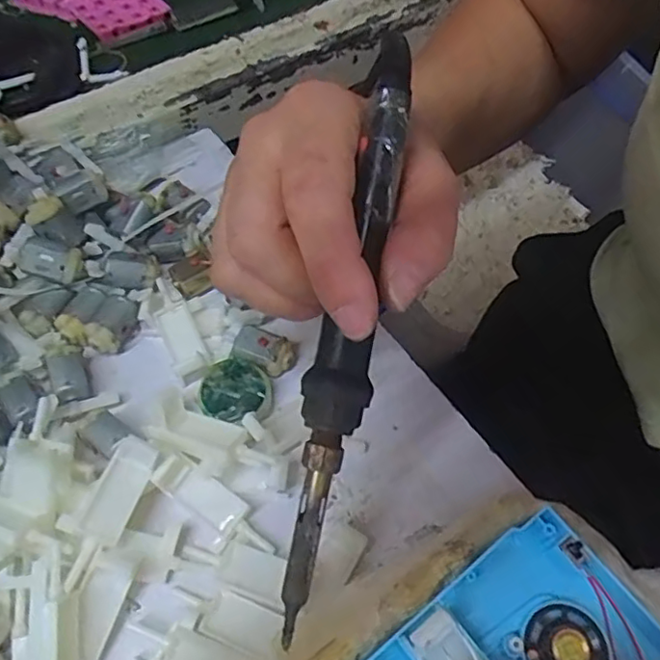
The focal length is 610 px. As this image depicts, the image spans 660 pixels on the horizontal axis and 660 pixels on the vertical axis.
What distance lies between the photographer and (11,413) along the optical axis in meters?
0.275

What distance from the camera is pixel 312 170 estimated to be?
0.587 ft

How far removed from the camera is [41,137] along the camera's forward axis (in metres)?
0.366

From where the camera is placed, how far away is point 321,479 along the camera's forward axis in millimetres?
192

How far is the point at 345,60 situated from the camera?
1.467ft

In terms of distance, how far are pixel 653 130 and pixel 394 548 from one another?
0.210 metres

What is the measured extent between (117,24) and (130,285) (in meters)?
0.236

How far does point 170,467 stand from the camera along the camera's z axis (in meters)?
0.259

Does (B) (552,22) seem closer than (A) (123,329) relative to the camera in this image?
No

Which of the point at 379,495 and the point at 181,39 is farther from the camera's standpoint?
the point at 181,39

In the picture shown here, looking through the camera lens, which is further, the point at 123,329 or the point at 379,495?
the point at 123,329

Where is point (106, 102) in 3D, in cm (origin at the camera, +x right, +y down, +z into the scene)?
(-14.1, -14.3, 38.4)

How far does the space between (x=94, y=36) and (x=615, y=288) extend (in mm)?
394

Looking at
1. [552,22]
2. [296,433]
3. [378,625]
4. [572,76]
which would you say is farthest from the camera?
[572,76]

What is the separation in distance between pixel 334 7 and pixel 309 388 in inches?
14.31

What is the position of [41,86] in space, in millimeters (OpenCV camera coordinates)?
(-183, -155, 387)

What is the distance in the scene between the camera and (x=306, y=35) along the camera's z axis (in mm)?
429

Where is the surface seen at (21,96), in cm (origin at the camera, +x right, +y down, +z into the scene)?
(-19.2, -14.5, 38.0)

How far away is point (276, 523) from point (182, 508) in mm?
41

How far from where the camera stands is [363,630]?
213mm

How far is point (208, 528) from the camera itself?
0.871ft

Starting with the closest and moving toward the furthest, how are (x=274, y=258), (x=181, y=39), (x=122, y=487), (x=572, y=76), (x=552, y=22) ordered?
(x=274, y=258)
(x=122, y=487)
(x=552, y=22)
(x=572, y=76)
(x=181, y=39)

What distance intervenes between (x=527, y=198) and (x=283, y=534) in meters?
0.918
